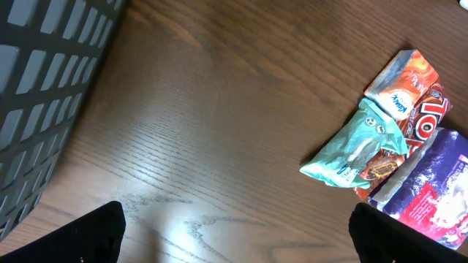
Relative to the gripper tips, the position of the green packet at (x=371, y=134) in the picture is higher.
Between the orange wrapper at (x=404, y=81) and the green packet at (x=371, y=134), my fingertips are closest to the green packet.
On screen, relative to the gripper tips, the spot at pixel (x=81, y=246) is lower.
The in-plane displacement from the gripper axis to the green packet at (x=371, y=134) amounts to 16.2 cm right and 5.4 cm down.
